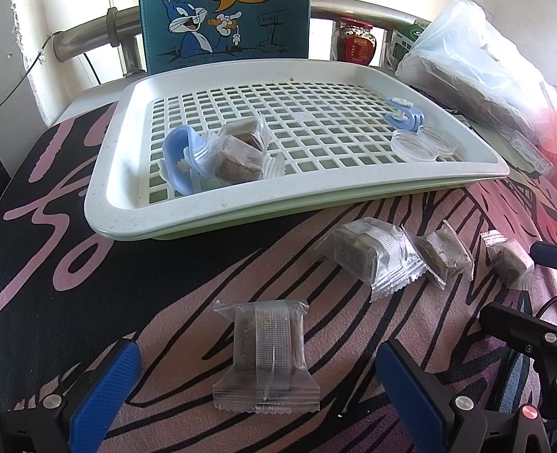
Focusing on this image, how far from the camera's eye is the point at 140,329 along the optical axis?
0.358 ft

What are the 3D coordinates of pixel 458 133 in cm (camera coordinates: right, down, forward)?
(18.1, -9.9, 22.8)

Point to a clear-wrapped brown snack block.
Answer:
(266, 357)

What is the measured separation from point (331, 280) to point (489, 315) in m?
0.092

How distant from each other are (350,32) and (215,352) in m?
0.560

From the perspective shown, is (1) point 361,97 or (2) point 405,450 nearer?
(2) point 405,450

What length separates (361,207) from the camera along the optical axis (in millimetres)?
175

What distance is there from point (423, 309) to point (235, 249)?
10.4 centimetres

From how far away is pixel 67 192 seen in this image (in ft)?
0.568

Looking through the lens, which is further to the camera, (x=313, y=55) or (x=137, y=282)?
(x=313, y=55)

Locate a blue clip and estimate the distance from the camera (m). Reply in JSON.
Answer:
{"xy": [182, 157], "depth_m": 0.150}

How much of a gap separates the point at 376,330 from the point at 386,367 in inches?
0.97

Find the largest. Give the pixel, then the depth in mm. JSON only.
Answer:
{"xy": [369, 259], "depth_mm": 114}

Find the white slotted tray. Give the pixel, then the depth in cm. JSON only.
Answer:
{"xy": [110, 212], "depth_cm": 11.0}

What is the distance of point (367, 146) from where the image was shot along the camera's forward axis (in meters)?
0.208

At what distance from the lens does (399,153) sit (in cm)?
20.0

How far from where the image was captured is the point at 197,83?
28.0 centimetres

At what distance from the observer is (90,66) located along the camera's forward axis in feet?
1.479

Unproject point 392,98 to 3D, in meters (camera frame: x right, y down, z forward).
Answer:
(0.113, -0.127, 0.239)

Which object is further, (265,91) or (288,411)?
(265,91)

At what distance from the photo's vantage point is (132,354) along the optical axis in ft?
0.303
